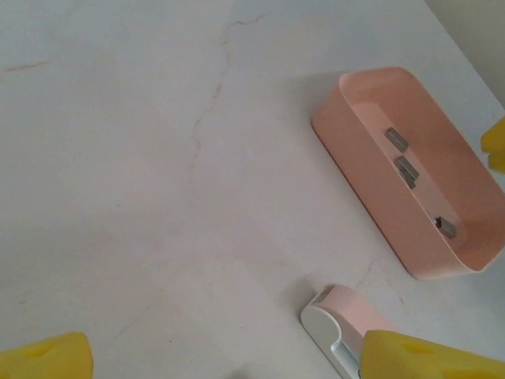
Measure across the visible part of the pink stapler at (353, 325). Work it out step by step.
True span ≈ 3.9 cm
Edge pixels: (326, 354), (371, 307)
Span in pixels = sqrt((371 - 326)^2 + (354 - 307)^2) = 65 px
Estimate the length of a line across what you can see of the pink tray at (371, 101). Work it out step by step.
True span ≈ 17.9 cm
Edge pixels: (341, 77), (483, 269)
Span in pixels = sqrt((483 - 341)^2 + (269 - 77)^2) = 239 px
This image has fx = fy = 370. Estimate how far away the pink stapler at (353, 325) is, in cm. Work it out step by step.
Distance = focal length * true span / span in pixels = 370 * 3.9 / 65 = 22.2 cm
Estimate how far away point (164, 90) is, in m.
0.259
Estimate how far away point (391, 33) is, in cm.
48.7
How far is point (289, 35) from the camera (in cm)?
36.8
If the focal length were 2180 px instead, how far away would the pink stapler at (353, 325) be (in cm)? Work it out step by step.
Distance = focal length * true span / span in pixels = 2180 * 3.9 / 65 = 130.8 cm
